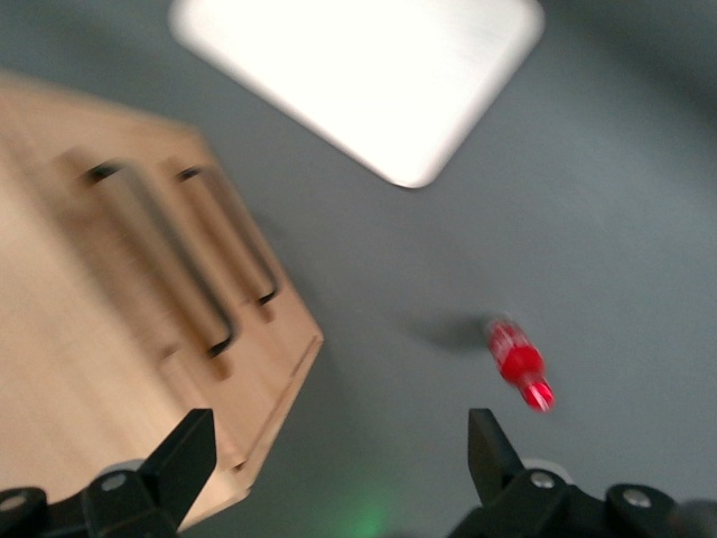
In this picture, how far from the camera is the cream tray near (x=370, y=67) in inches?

21.6

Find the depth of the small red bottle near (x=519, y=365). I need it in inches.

19.4

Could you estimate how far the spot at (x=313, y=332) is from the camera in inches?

23.9

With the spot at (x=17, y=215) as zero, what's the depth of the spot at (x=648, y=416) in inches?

13.6

